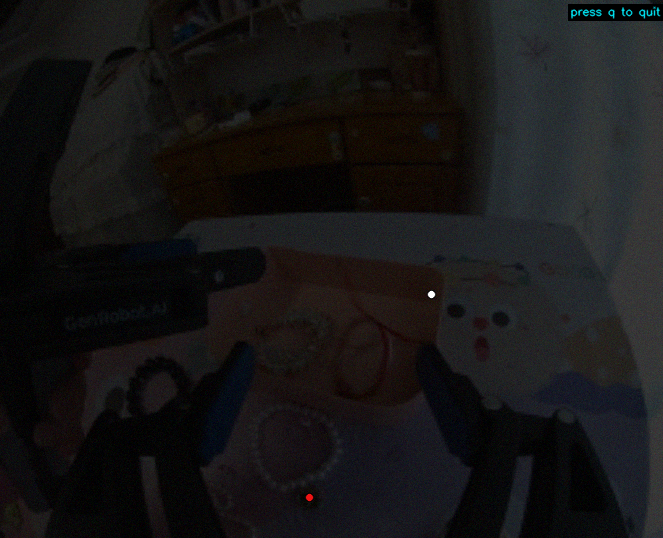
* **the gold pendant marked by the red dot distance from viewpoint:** 14 cm
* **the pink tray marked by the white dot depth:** 23 cm
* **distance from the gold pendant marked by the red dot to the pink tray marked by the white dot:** 19 cm
